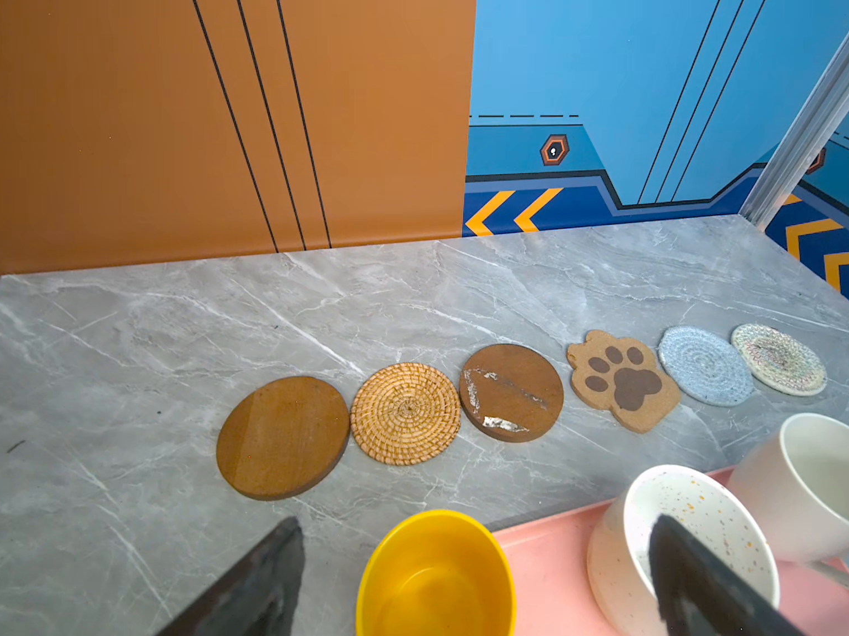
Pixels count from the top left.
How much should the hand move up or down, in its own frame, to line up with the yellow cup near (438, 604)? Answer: 19.7 cm down
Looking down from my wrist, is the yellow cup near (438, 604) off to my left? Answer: Yes
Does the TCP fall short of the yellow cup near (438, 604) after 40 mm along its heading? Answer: Yes
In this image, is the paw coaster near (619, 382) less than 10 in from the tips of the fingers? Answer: No
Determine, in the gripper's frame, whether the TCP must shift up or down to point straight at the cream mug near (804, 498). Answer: Down
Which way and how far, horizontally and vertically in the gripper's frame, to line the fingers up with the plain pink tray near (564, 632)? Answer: 6.4 cm to the right; 21.6 cm down
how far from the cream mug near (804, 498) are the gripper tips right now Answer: Around 26.8 cm
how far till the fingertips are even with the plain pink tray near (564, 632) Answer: Around 8.6 cm
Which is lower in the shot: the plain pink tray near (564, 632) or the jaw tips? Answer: The plain pink tray near (564, 632)
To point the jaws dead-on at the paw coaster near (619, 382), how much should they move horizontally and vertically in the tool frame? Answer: 16.0 cm to the right; 14.9 cm down
